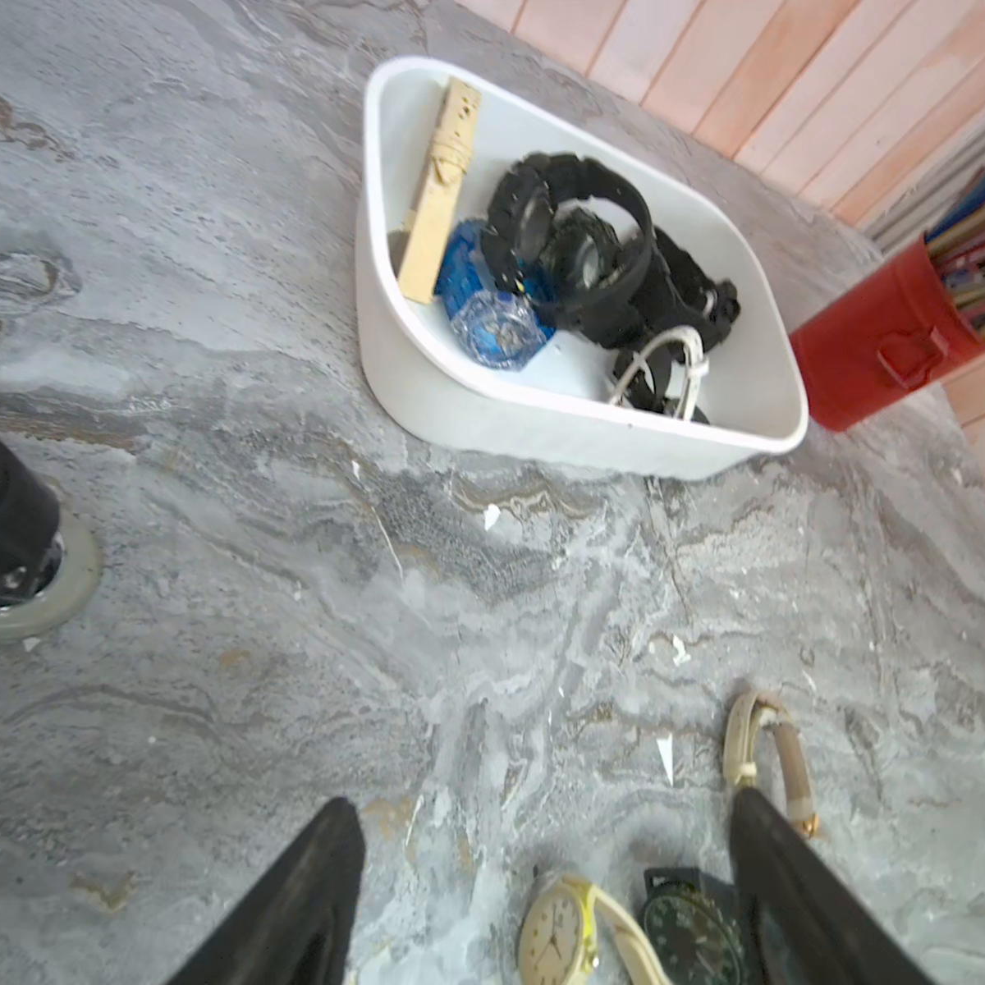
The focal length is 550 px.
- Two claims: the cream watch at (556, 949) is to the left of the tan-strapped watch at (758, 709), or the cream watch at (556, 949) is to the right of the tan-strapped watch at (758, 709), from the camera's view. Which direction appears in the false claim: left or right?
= right
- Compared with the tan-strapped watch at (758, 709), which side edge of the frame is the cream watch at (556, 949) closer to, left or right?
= left
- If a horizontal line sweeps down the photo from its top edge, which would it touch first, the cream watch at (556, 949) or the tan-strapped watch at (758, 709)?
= the tan-strapped watch
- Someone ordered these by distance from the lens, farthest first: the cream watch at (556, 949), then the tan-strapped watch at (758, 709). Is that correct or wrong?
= wrong
